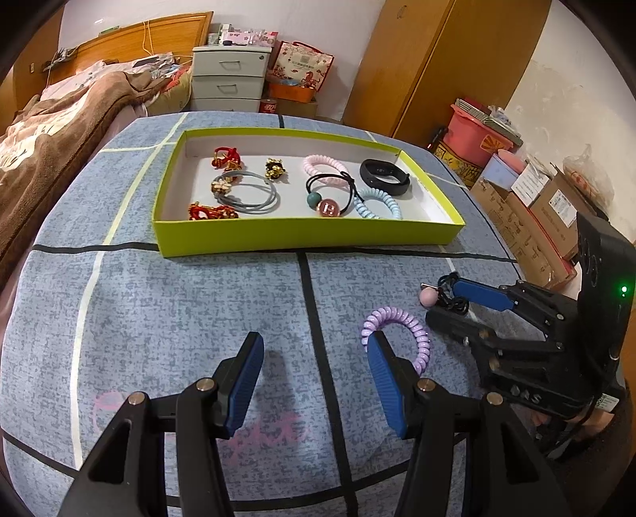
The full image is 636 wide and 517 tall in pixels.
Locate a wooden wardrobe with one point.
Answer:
(437, 60)

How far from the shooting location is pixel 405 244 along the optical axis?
0.216 metres

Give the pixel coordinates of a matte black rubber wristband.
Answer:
(384, 177)

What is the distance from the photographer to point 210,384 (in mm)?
74

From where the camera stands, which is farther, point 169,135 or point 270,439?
point 169,135

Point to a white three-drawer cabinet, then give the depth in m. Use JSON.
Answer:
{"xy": [229, 78], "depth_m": 0.880}

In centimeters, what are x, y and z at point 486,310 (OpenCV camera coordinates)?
(17.4, 3.7, 20.1)

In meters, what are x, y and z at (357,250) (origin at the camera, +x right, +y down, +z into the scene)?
(0.035, -0.019, 0.197)

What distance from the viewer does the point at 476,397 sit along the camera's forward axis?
143 millimetres

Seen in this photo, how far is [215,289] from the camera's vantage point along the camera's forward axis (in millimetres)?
146

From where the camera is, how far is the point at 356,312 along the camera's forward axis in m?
0.162

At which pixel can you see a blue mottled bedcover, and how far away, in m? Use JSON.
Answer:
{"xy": [179, 310], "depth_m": 0.130}

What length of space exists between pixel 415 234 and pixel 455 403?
164 mm

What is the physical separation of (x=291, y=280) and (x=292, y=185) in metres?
0.108

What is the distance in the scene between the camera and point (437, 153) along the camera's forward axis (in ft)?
3.165

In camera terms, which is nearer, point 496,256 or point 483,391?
point 483,391

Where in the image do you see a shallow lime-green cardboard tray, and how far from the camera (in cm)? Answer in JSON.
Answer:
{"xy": [302, 239], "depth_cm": 17.1}

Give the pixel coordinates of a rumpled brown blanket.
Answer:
(60, 131)

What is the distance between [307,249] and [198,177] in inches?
5.18

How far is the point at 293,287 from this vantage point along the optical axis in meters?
0.162

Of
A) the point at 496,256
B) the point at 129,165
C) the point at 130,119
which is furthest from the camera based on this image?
the point at 130,119

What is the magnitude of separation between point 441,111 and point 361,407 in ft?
3.984

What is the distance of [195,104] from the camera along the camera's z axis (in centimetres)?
95.3
